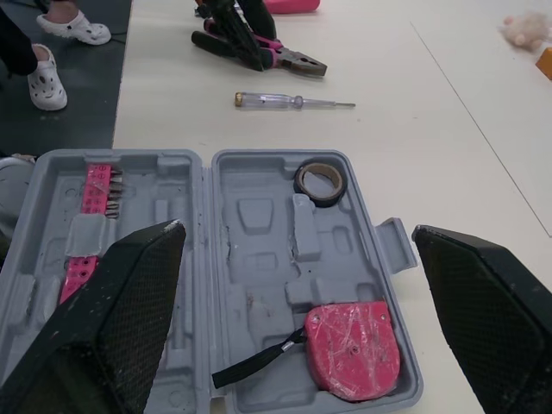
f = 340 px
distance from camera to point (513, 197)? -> About 33.1 centimeters
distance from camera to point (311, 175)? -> About 28.9 centimeters
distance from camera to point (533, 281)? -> About 6.3 centimeters
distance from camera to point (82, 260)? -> About 21.6 centimeters
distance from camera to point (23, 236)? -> About 21.8 centimeters
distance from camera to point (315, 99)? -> About 35.1 centimeters
